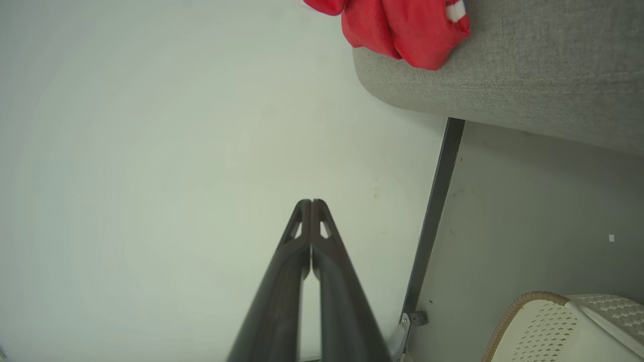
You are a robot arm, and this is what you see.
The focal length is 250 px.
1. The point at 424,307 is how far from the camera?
82.6 centimetres
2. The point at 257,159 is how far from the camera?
55.8 centimetres
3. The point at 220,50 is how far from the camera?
45.2 centimetres
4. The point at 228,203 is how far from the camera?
59.3 centimetres
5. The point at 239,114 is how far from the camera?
50.9 centimetres
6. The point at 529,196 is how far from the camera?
46.6 centimetres
